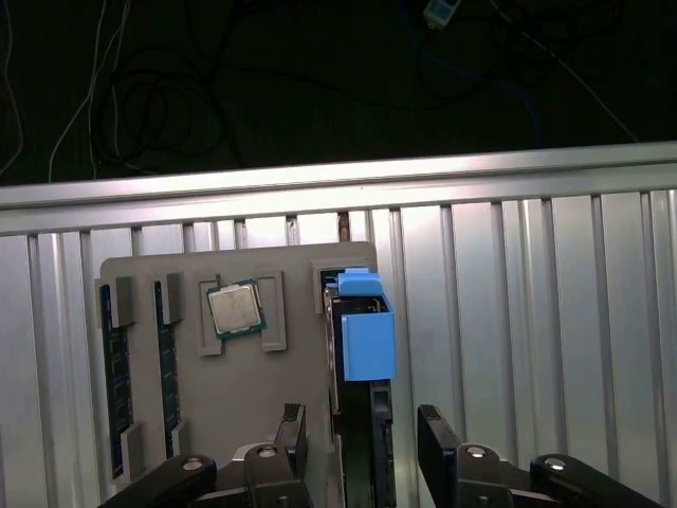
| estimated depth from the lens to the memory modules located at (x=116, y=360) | 0.295 meters |
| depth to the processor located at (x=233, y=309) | 0.300 meters |
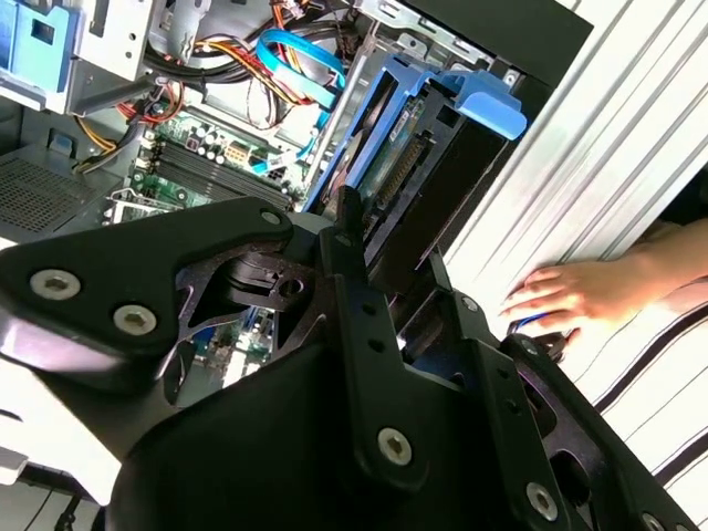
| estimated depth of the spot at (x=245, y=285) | 0.112 meters |
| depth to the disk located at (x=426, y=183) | 0.126 meters |
